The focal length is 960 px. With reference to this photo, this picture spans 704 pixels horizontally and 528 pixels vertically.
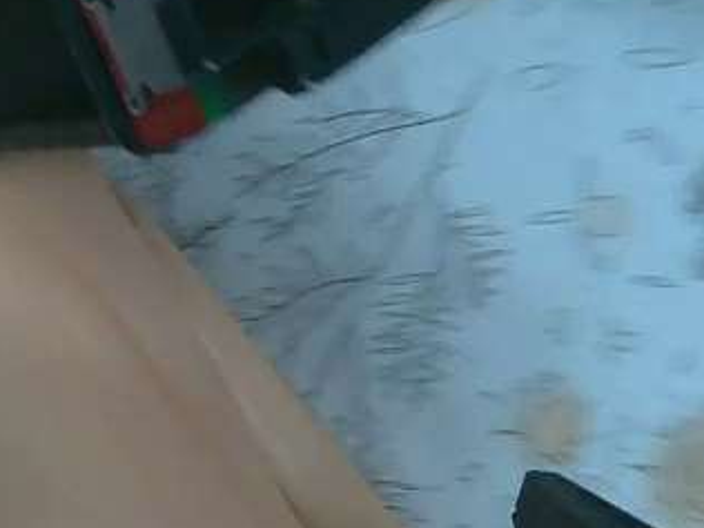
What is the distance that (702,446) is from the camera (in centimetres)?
22.2

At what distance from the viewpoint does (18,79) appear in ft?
0.436

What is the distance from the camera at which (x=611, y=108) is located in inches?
8.62

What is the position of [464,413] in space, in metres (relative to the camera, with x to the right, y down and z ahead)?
(0.026, 0.035, 0.223)

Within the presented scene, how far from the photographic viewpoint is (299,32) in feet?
0.310

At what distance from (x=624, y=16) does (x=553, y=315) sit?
66 mm

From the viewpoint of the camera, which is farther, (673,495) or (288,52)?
(673,495)

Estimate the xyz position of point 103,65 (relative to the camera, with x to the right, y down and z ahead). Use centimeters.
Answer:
(-2.4, -1.9, 9.3)

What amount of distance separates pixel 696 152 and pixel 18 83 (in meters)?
0.148

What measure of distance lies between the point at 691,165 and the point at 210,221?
107 mm

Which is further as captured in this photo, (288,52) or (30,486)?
(30,486)

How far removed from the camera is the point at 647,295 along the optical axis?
0.725 feet

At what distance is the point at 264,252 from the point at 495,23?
0.071 meters

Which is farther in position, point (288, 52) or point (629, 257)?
point (629, 257)

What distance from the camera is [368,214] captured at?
22.1 centimetres

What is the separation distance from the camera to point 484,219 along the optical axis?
0.725 ft

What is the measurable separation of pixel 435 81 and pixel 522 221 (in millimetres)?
37

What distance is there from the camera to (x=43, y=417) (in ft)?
0.723

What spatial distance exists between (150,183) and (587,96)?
99 mm

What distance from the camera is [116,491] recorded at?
21.9 cm

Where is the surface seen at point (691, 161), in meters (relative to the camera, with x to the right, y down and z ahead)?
(0.073, -0.022, 0.219)
